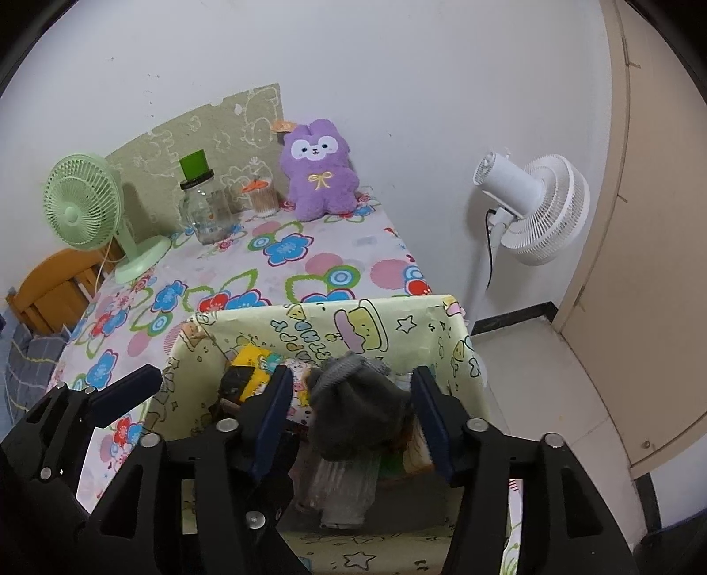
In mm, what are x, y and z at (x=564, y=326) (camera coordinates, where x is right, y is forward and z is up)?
(1013, 1003, -110)

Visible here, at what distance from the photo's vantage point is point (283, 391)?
9.9cm

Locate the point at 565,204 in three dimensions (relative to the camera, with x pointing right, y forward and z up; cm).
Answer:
(42.5, 38.8, 19.5)

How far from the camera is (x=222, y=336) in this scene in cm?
18.9

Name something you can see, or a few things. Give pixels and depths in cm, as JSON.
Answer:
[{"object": "yellow-green cartoon-print box", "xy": [309, 330], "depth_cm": 18.3}, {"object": "grey knit glove", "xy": [358, 416], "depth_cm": 11.8}, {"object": "white standing fan", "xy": [530, 204], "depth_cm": 47.7}]

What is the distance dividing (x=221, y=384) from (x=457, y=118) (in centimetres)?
70.4

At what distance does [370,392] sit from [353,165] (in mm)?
576

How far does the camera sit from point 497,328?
3.739ft

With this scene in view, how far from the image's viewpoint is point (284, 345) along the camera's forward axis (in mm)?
191

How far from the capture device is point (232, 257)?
439mm

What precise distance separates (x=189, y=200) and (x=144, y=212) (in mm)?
260

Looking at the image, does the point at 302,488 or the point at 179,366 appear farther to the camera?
the point at 179,366

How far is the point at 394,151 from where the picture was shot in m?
0.57

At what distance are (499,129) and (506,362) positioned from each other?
0.90m

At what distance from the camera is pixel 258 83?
1.345 ft

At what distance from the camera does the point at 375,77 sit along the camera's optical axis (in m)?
0.44

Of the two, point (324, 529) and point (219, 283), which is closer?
point (324, 529)

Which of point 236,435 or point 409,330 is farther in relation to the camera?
point 409,330
